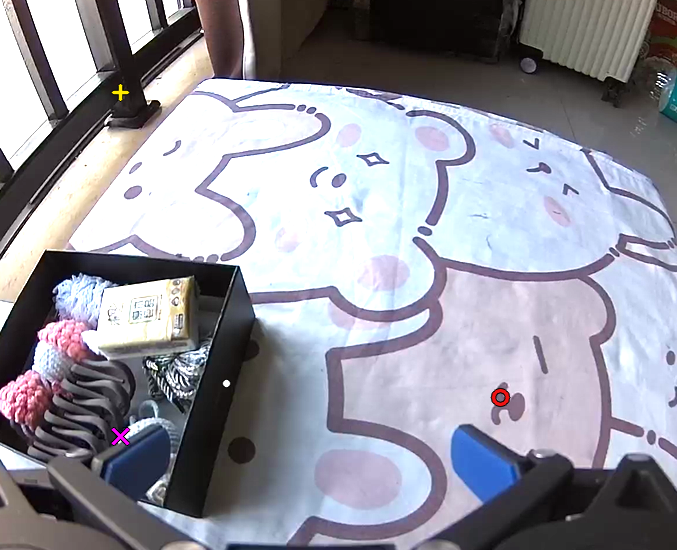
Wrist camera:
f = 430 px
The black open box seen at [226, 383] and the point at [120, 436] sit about 0.08 m from each other.
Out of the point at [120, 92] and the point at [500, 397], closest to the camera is the point at [500, 397].
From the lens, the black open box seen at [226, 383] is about 0.29 m away.
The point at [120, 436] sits 0.25 m from the camera.
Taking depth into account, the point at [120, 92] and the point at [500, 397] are 0.67 m apart.
